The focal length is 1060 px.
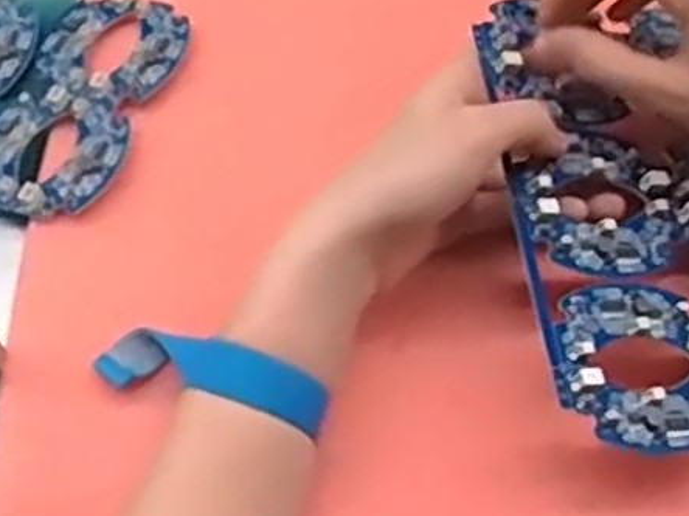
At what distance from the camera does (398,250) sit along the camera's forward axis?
39.3cm

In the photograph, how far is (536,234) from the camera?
0.398 metres

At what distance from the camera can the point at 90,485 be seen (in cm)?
39.9

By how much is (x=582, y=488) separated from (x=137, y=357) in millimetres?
176

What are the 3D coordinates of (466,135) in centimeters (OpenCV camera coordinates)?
(4.3, -4.3, 37.4)

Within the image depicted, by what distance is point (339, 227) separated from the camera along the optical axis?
367 millimetres

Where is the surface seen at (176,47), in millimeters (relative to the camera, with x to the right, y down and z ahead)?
(-77, -97, 494)

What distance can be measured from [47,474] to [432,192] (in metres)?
0.177

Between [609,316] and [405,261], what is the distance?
78 millimetres

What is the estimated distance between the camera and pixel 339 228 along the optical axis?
14.48 inches

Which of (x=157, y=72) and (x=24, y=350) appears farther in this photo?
(x=157, y=72)

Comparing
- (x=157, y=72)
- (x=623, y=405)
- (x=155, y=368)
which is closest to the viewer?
(x=623, y=405)

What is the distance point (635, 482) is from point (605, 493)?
0.040 ft

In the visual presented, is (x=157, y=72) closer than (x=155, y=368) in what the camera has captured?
No

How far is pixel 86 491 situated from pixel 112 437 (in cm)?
2.2

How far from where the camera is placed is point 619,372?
416mm

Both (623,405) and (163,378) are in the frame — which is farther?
(163,378)

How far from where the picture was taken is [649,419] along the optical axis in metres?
0.365

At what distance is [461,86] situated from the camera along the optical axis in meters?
0.407

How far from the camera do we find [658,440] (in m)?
0.364

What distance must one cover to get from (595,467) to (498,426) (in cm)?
3.9

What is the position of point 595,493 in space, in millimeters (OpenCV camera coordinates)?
(93, 87, 389)

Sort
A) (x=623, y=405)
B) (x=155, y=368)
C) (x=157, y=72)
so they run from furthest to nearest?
(x=157, y=72) → (x=155, y=368) → (x=623, y=405)
